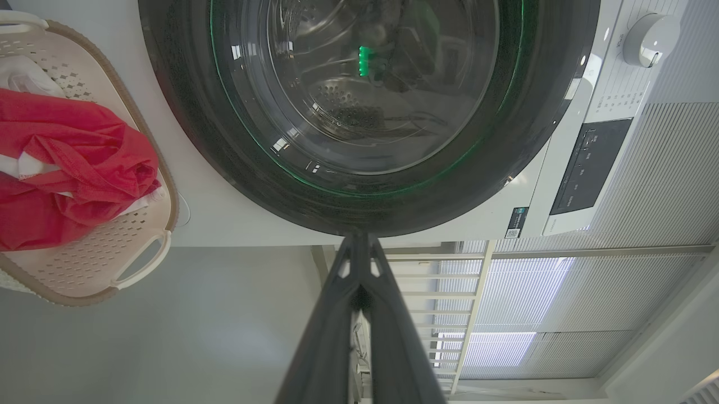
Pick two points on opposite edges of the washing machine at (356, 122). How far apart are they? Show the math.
Physical size ≈ 63.1 cm
Edge pixels: (179, 122), (637, 122)
Apparent size = 637 - 179 = 458 px
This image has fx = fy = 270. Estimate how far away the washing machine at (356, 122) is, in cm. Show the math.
Distance from the camera = focal length · physical size / apparent size = 270 · 63.1 / 458 = 37.2 cm
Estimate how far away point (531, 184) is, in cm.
42.6
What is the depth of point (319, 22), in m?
0.354
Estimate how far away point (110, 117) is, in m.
0.350
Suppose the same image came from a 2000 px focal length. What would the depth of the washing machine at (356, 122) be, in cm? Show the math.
Distance from the camera = focal length · physical size / apparent size = 2000 · 63.1 / 458 = 275.5 cm
